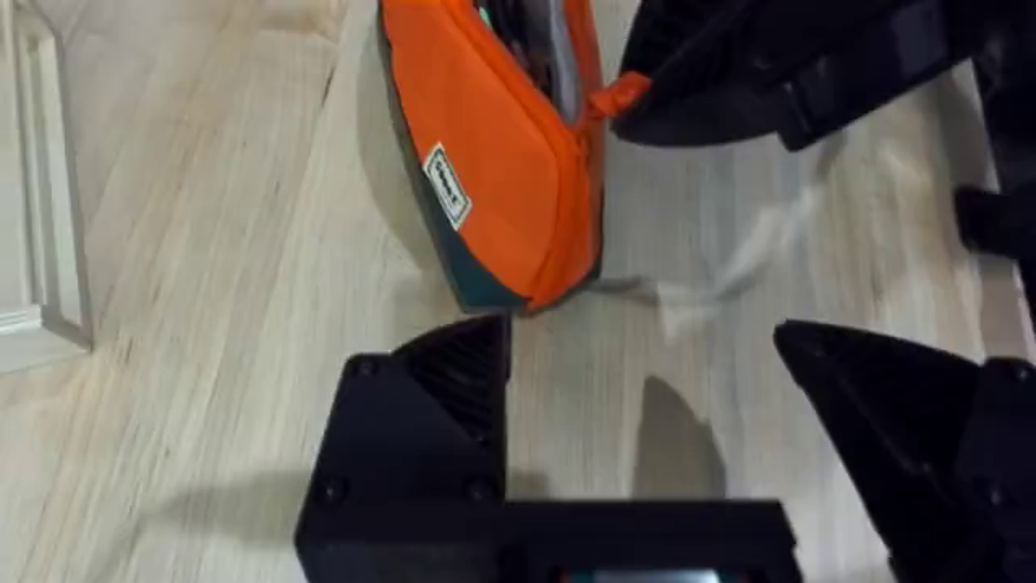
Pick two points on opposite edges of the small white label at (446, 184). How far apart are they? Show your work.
Physical size ≈ 3.3 cm
Edge pixels: (430, 153), (463, 218)
Size in pixels = √((463 - 430)² + (218 - 153)²) = 73 px
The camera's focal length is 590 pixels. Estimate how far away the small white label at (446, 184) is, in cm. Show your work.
Depth = focal length × physical size / size in pixels = 590 × 3.3 / 73 = 26.7 cm
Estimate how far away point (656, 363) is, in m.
0.32
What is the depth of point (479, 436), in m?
0.14
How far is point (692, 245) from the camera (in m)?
0.35
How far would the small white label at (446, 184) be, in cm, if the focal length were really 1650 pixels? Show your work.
Depth = focal length × physical size / size in pixels = 1650 × 3.3 / 73 = 74.6 cm
